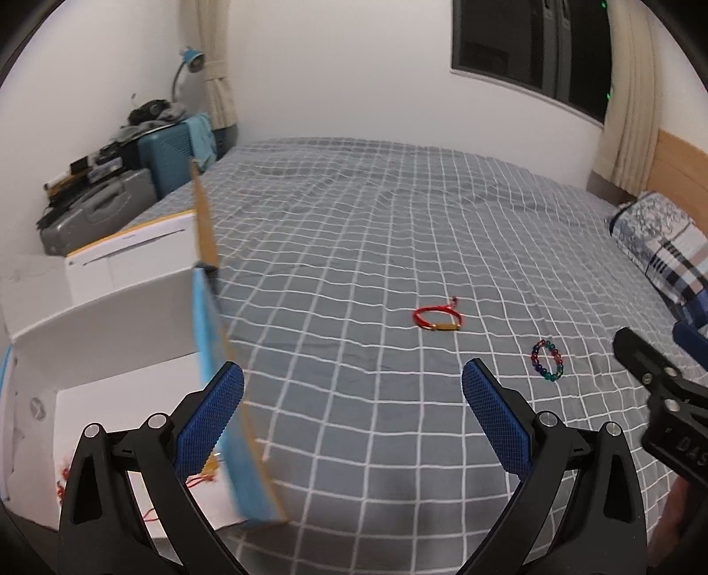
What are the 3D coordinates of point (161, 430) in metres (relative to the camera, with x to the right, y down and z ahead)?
(-0.056, 0.041, 0.057)

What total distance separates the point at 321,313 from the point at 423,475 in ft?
0.785

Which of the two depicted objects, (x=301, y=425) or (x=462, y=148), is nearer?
(x=301, y=425)

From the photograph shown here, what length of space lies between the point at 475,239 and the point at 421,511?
1.838 feet

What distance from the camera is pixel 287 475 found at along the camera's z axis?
20.6cm

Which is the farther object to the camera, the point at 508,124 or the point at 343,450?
the point at 508,124

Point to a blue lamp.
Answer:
(190, 60)

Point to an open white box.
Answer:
[111,354]

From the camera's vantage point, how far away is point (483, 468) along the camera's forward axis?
20.8 centimetres

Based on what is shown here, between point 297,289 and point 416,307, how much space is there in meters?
0.176

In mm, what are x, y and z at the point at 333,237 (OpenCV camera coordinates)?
(-38, -107, 543)

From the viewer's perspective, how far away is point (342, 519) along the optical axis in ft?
0.570

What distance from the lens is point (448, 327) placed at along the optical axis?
1.134 ft

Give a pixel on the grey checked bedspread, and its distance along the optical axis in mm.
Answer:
[376,248], 514 mm

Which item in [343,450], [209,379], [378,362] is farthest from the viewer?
[378,362]

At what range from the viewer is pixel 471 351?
1.045ft

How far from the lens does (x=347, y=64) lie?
0.827 meters

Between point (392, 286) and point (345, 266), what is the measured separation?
0.089 meters

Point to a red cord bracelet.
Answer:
(438, 319)

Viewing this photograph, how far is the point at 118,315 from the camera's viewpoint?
215 millimetres

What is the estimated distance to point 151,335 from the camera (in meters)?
0.252
